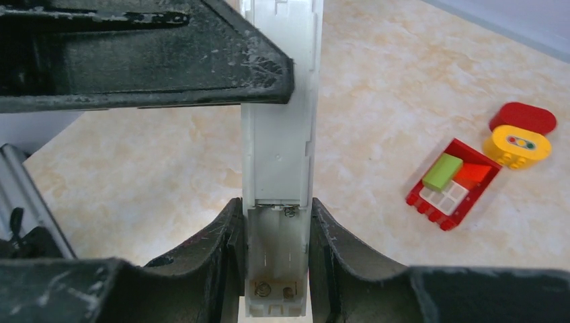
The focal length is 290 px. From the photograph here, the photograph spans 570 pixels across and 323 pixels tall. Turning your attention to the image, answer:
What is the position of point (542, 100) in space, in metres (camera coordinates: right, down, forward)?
(0.364, -0.089, 0.406)

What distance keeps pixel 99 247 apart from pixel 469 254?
0.50 m

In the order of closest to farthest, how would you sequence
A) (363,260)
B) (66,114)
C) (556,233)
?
(363,260), (556,233), (66,114)

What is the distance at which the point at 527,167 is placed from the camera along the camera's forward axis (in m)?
0.37

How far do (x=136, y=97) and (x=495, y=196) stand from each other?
16.67 inches

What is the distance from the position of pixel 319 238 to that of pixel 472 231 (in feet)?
1.13

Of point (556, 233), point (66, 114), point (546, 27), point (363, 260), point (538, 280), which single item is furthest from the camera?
point (66, 114)

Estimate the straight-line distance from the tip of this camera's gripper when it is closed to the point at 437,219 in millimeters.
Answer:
279

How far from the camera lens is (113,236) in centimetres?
43.0

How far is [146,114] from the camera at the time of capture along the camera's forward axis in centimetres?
51.5

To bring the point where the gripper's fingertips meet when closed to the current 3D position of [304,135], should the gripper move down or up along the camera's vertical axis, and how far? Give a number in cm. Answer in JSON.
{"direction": "up", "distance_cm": 3.1}

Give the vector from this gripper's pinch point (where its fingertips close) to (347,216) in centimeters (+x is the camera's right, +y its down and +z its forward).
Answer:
(8.6, 5.0, 23.7)

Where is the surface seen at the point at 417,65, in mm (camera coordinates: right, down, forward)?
(213, -157, 463)

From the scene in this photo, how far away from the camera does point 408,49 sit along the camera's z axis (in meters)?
0.48

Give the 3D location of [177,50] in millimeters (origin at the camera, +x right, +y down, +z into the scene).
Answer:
(-31, -33, 85)

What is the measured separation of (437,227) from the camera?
0.36 meters

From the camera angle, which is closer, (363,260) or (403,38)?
(363,260)

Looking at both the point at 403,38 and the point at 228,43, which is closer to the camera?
the point at 228,43

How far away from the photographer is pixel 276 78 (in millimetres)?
89

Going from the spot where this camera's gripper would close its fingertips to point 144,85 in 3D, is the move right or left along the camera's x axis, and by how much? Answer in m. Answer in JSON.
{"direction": "left", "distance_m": 0.038}

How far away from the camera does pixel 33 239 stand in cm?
43.5

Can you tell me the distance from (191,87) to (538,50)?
22.32 inches

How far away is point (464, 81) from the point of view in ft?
1.44

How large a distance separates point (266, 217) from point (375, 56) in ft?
1.47

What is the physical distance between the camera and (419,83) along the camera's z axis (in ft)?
1.47

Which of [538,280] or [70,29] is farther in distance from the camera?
[70,29]

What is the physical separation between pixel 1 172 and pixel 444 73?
30.49 inches
